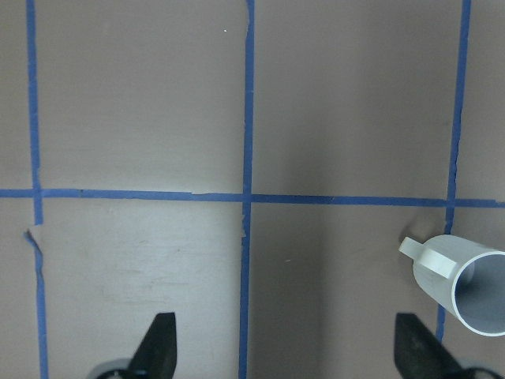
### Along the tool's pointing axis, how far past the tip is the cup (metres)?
The fingertips would draw level with the cup after a forward move of 0.253 m.

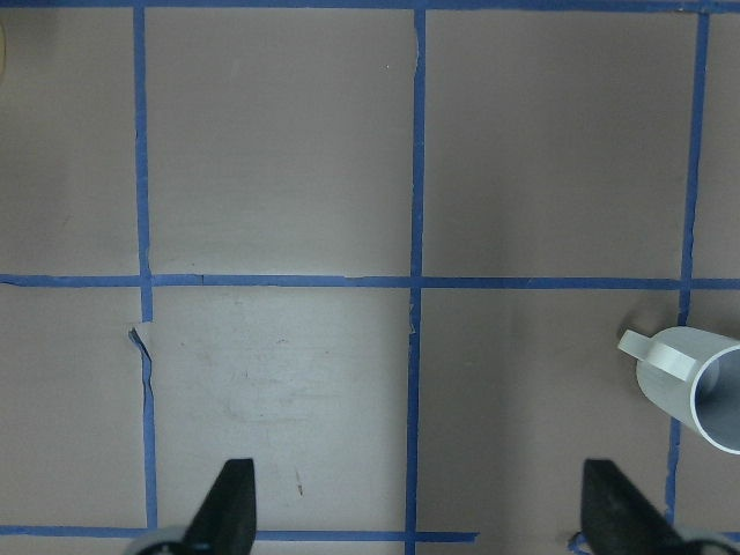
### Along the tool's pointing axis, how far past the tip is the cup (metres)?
The fingertips would draw level with the cup after a forward move of 0.237 m.

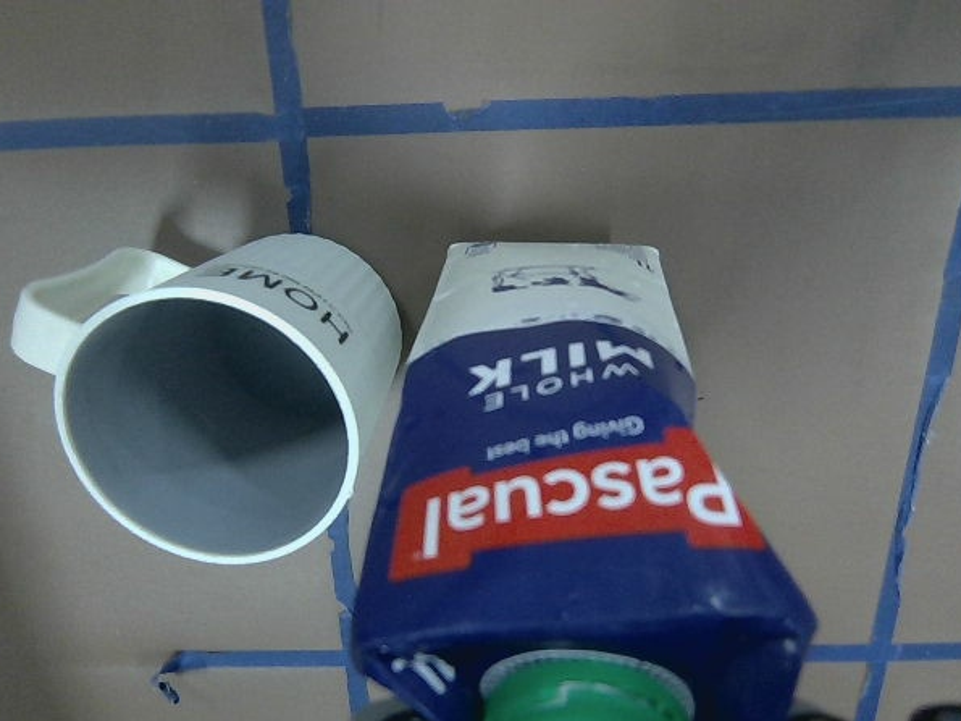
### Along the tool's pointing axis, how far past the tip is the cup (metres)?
The fingertips would draw level with the cup after a forward move of 0.131 m.

